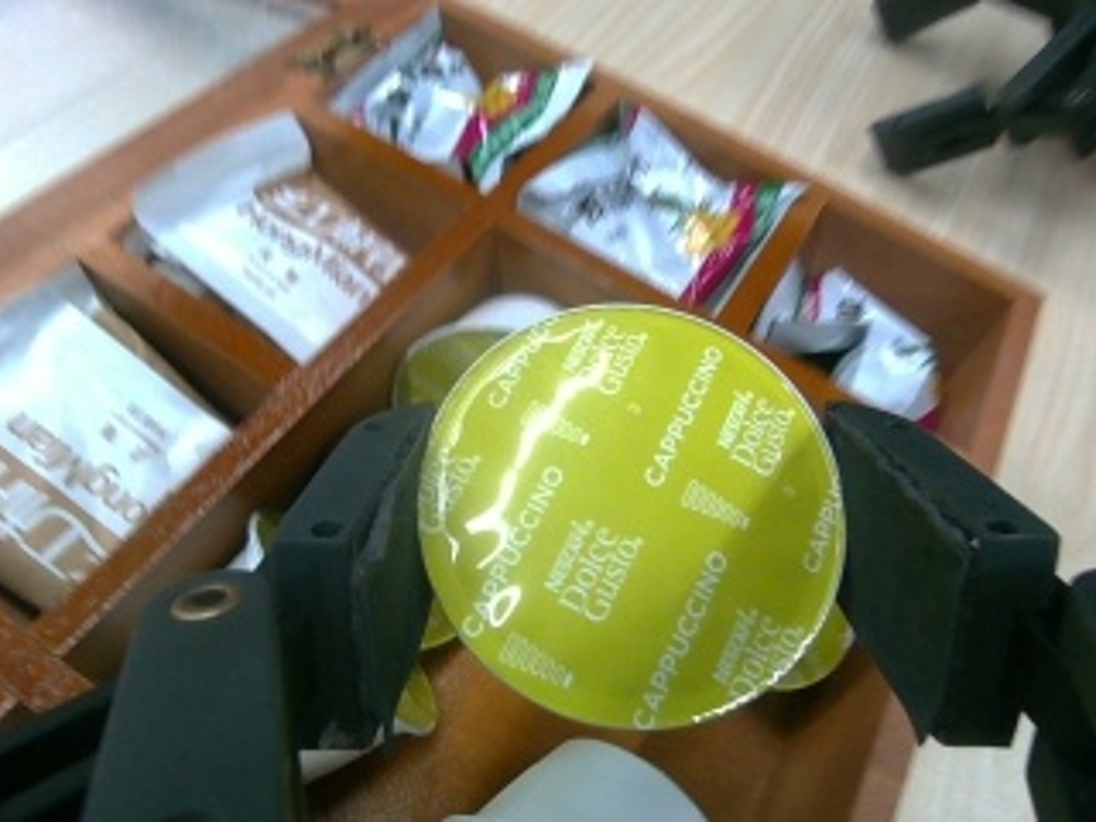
Prompt: Does the green-lidded cappuccino pod at pixel (631, 494) measure wider than 2 cm across?
[A] No [B] Yes
Response: [B]

Prompt: The green-lidded cappuccino pod at pixel (631, 494) or the wooden box, which one's closer?
[A] the green-lidded cappuccino pod [B] the wooden box
Response: [A]

Prompt: What's the straight distance from the green-lidded cappuccino pod at pixel (631, 494) over to the wooden box at pixel (803, 755)?
[A] 9.9 cm [B] 5.9 cm
Response: [A]

